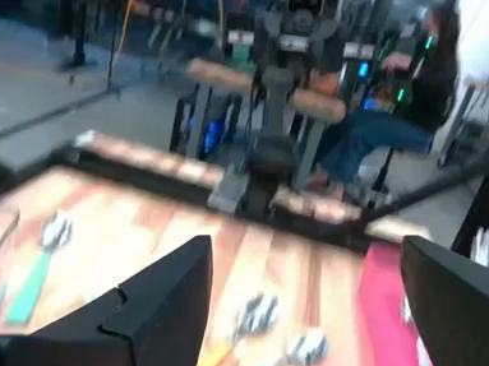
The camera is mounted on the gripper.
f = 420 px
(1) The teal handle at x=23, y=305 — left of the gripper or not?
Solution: yes
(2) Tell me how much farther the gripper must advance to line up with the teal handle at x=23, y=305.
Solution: 0.260 m
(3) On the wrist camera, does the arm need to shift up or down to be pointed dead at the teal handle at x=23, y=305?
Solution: down
